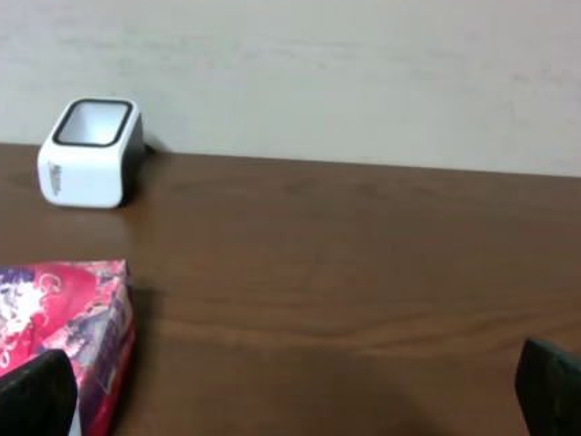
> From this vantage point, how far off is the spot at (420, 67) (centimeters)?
54.5
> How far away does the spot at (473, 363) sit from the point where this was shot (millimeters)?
311
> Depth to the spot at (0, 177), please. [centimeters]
52.1
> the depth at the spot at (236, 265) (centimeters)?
39.7
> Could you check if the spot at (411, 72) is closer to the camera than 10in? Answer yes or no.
no
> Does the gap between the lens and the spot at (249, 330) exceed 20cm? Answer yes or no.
yes
